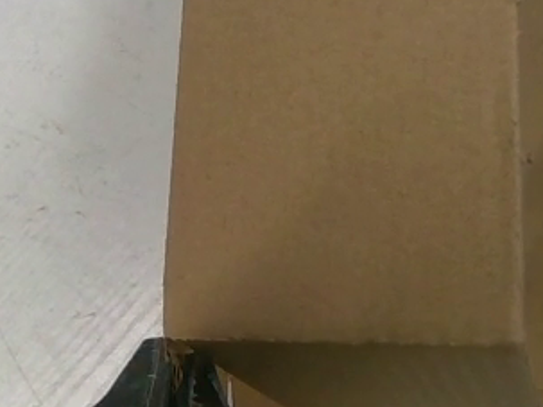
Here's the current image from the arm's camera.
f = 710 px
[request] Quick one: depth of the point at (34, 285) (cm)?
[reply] Roughly 30.7 centimeters.
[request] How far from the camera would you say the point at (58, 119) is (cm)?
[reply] Roughly 32.5 centimeters.
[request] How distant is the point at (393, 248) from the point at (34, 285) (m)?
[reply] Roughly 0.234 meters.
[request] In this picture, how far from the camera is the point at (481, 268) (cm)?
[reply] Roughly 10.7 centimeters.
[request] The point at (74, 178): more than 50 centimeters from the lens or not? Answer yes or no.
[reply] No.
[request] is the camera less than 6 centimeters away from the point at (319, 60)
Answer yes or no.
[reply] No.
